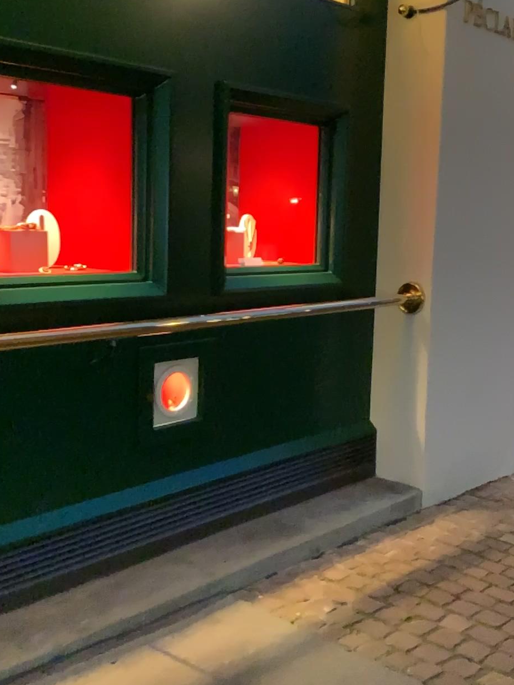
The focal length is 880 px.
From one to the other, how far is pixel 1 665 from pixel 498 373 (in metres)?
2.97

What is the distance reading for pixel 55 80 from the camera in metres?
2.77

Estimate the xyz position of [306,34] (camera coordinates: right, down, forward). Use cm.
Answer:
(20, -128, 360)

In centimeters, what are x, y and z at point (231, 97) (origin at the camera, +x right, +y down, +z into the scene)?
(-10, -94, 334)

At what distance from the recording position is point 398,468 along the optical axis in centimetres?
419

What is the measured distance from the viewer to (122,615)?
2835 mm

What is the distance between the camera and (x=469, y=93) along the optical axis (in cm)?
411

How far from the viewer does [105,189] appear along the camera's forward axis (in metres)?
3.29

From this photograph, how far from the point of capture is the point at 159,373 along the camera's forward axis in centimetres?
323

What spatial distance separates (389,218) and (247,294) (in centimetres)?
94

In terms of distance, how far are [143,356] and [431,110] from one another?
174 centimetres

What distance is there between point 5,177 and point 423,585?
84.2 inches

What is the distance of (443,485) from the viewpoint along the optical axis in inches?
166

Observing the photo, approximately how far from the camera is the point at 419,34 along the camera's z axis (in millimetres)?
3839

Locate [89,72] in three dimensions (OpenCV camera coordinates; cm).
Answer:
(-54, -87, 284)

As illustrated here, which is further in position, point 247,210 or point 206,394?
point 247,210

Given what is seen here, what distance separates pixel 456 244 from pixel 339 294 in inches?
25.2

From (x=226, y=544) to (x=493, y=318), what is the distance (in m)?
1.97

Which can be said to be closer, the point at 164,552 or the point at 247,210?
the point at 164,552

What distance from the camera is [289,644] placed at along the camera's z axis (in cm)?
274
